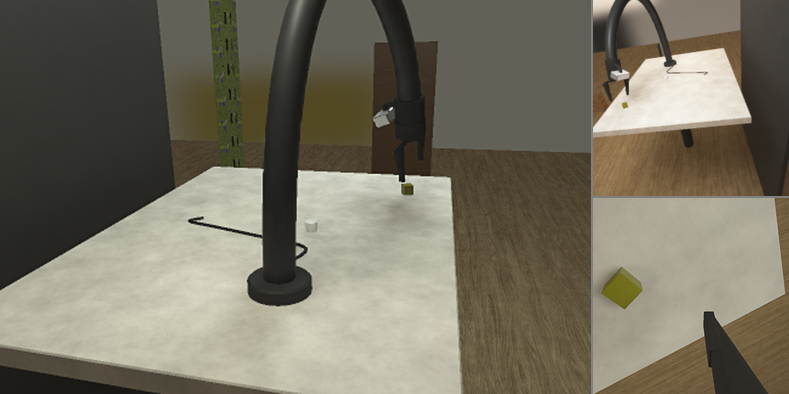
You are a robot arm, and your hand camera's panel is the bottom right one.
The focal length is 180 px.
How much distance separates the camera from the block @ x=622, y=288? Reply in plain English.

Along the camera's viewing axis, the block @ x=622, y=288 is 13.5 cm out.

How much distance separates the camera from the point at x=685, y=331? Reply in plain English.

Along the camera's viewing axis, the point at x=685, y=331 is 19.3 cm out.

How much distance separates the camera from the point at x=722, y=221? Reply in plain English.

Along the camera's viewing axis, the point at x=722, y=221 is 16.1 cm out.

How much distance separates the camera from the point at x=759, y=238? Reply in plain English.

Along the camera's viewing axis, the point at x=759, y=238 is 17.9 cm out.

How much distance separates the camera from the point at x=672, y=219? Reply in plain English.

Along the camera's viewing axis, the point at x=672, y=219 is 14.8 cm out.

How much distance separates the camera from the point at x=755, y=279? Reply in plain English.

Along the camera's viewing axis, the point at x=755, y=279 is 19.6 cm out.

